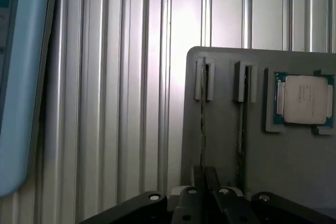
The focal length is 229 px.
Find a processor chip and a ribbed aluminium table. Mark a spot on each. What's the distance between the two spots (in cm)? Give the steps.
Processor chip: pixel (303, 97), depth ≈ 20.0 cm
Ribbed aluminium table: pixel (128, 90), depth ≈ 22.3 cm
Offset in the image plane ≈ 16.0 cm
Depth offset = 22.3 - 20.0 = 2.3 cm
Distance = √(offset in the image plane² + depth offset²) = √(16.0² + 2.3²) = 16.2 cm
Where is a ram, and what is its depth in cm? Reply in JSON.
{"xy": [202, 113], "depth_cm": 21.1}
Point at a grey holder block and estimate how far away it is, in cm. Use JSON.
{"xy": [225, 142], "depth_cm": 21.3}
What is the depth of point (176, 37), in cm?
22.4
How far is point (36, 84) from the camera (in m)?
0.195
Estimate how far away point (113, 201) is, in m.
0.220
